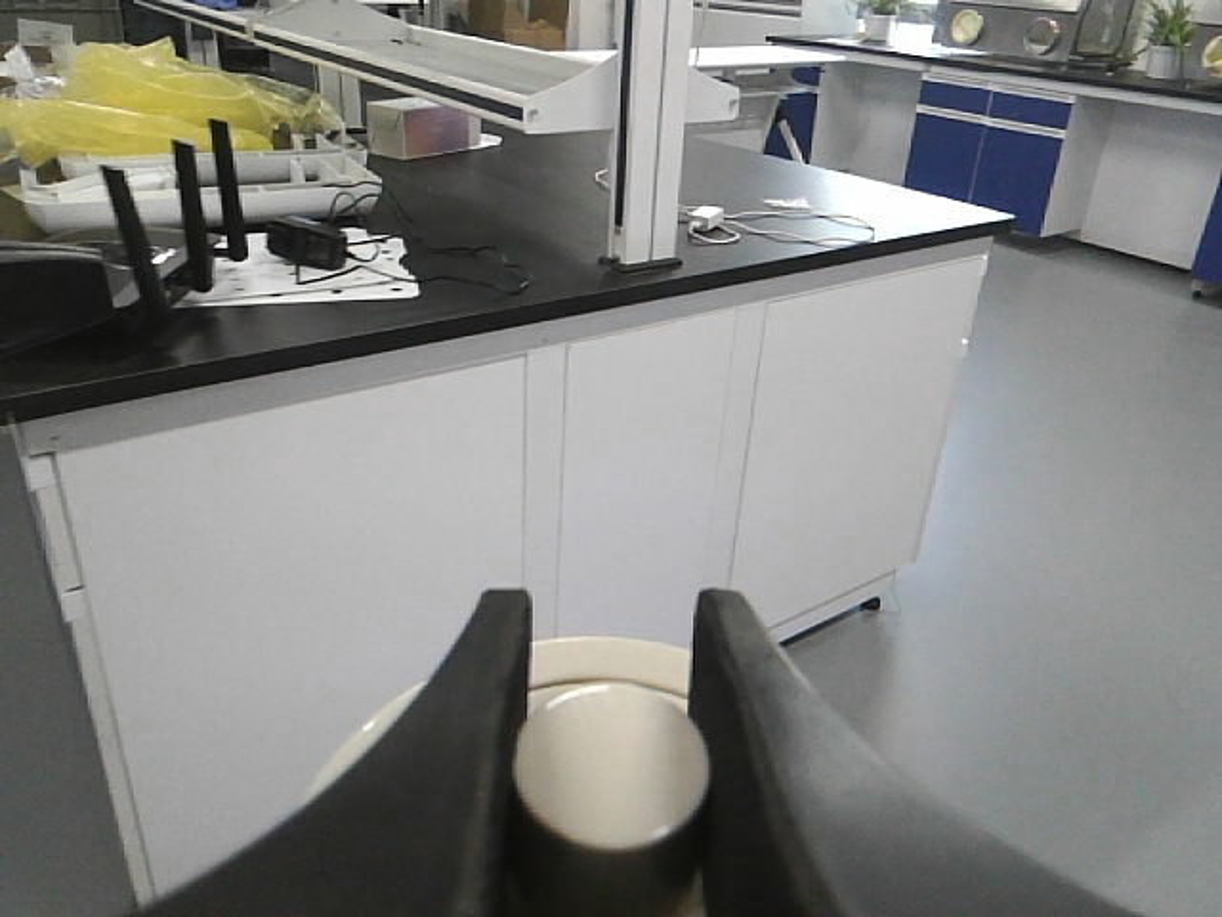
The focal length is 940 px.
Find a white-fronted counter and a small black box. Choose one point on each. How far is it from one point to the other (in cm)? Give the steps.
White-fronted counter: pixel (571, 438), depth ≈ 123.1 cm
Small black box: pixel (306, 241), depth ≈ 113.2 cm
Gap across the image ≈ 39.1 cm
Depth gap = 123.1 − 113.2 = 9.9 cm
Distance = √(gap across the image² + depth gap²) = √(39.1² + 9.9²) = 40.3 cm
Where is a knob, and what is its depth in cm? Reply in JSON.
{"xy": [611, 774], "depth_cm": 9.3}
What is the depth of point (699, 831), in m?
0.093
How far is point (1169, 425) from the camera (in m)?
2.728
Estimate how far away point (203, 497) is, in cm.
97.2
